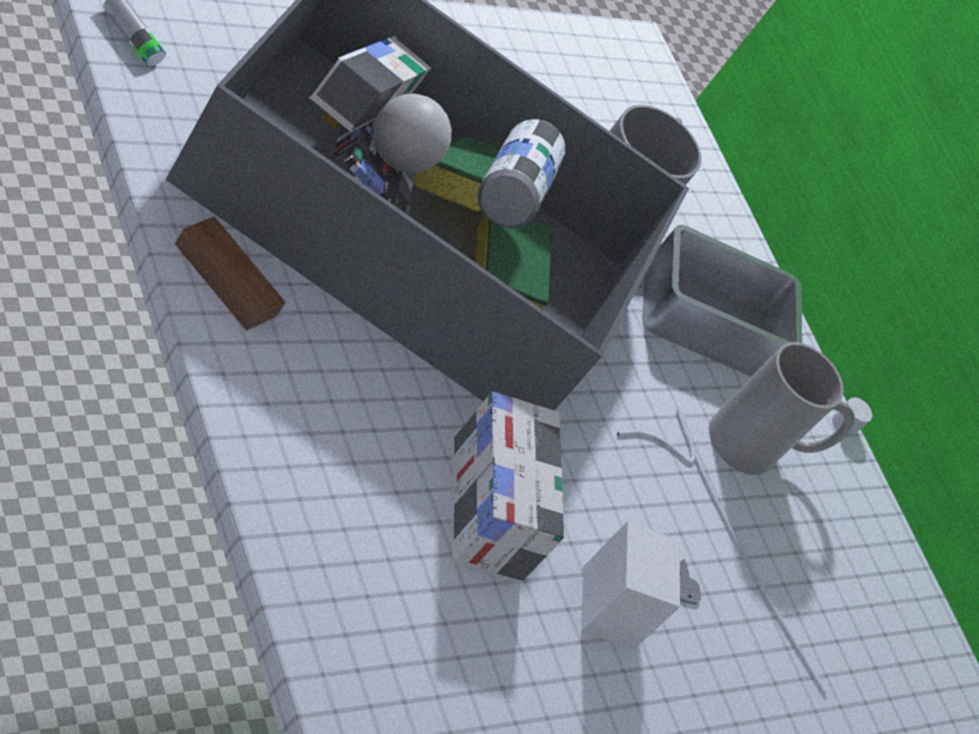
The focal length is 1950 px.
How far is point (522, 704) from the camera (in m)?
1.497
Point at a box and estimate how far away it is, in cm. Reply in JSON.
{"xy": [507, 488], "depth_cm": 151.7}
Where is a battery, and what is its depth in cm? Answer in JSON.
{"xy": [135, 32], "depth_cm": 170.3}
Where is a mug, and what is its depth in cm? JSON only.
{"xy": [780, 410], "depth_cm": 170.6}
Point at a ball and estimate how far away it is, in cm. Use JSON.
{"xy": [412, 133], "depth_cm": 163.0}
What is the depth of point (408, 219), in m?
1.574
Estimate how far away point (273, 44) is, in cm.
168.9
